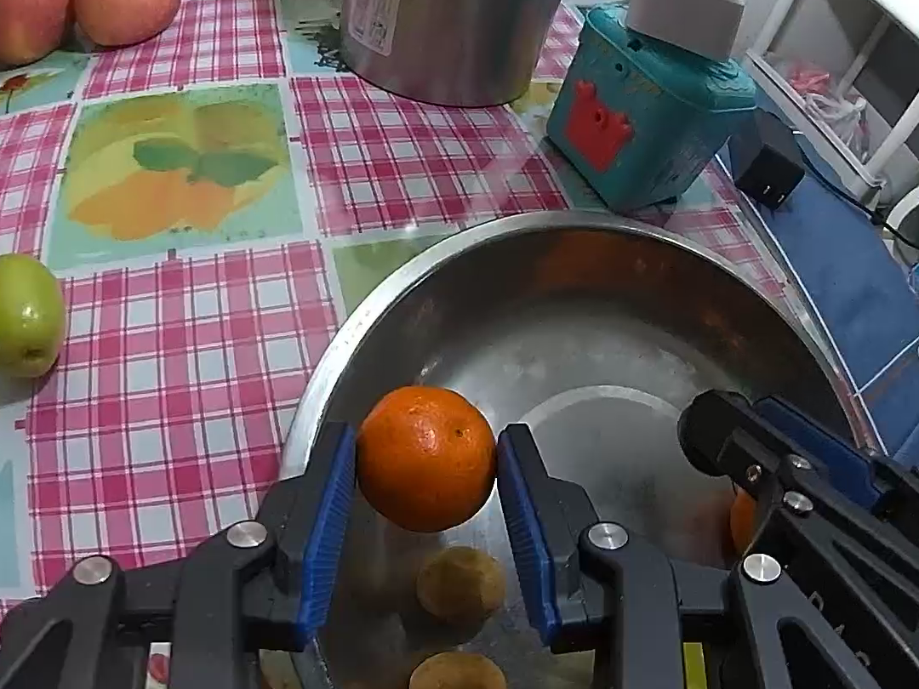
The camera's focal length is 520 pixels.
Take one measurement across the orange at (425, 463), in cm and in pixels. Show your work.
Physical size: about 3.5 cm
Endpoints: (425, 386), (425, 532)
Size in the image = 532 - 386 = 146 px
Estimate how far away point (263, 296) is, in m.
0.191
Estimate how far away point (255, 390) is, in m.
0.170
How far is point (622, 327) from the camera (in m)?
0.208
